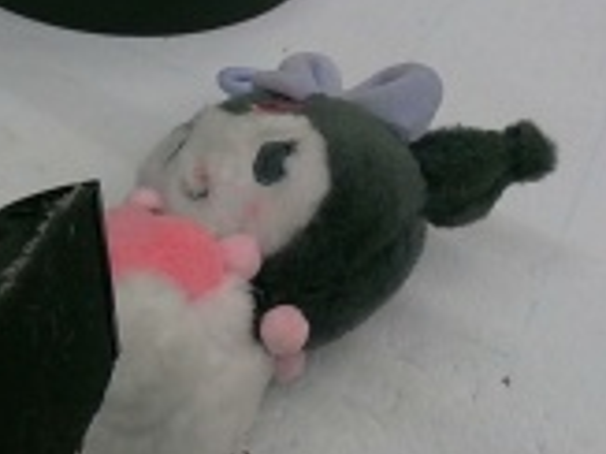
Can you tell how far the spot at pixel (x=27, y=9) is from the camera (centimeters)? Approx. 27.7 cm
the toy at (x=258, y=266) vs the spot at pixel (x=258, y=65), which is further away The spot at pixel (x=258, y=65)
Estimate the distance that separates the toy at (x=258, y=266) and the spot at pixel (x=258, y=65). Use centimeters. Approx. 13.0 cm
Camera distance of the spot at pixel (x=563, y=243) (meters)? Approx. 0.237 m
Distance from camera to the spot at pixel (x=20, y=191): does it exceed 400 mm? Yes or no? No
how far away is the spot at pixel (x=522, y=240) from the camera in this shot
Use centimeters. Approx. 23.6 cm
